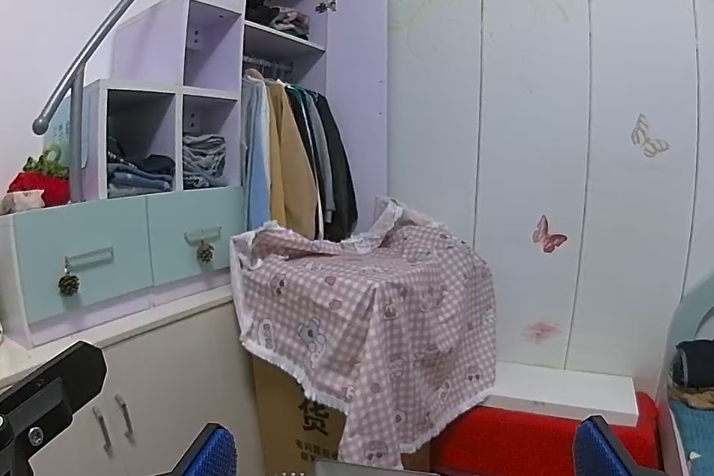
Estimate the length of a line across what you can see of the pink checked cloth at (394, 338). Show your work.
True size ≈ 71.9 cm
Endpoints: (309, 239), (459, 414)
Size in pixels = sqrt((459 - 309)^2 + (414 - 239)^2) = 230 px
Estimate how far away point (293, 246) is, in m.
1.33
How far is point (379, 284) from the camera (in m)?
1.07
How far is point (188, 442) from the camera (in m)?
1.11
